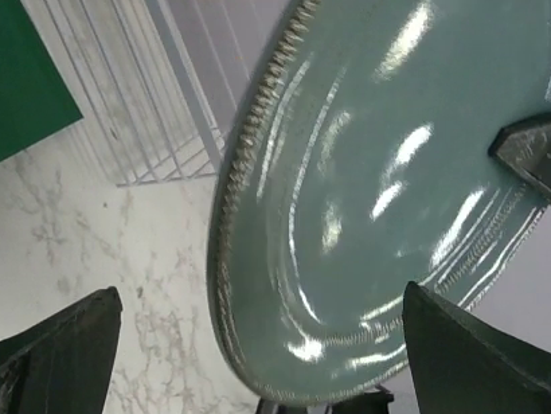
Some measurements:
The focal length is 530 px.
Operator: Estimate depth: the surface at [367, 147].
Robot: approx. 18.0 cm
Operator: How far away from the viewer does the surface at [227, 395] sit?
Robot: approx. 56.4 cm
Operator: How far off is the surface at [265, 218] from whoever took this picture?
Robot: approx. 14.0 cm
